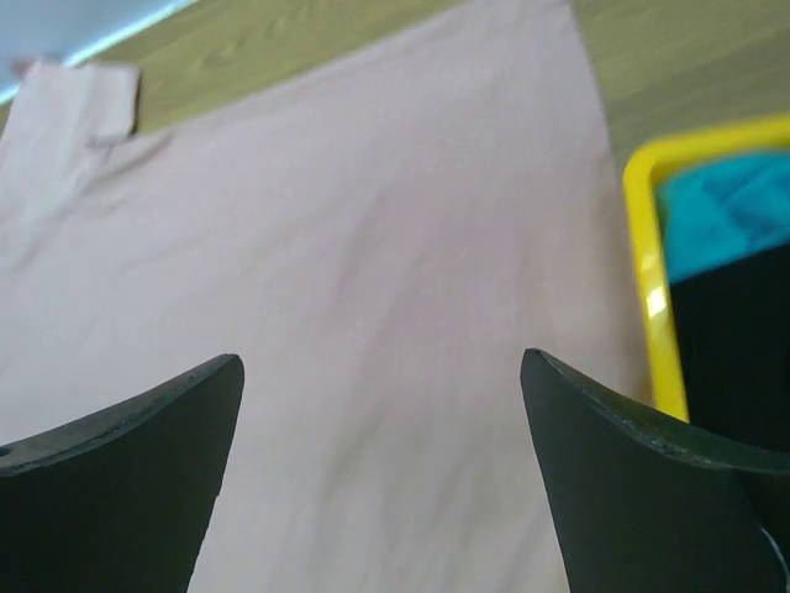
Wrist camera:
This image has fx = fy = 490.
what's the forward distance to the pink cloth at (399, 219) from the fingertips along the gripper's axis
18.2 cm along the approach axis.
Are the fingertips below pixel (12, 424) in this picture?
No.
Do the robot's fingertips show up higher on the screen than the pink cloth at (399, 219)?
No.
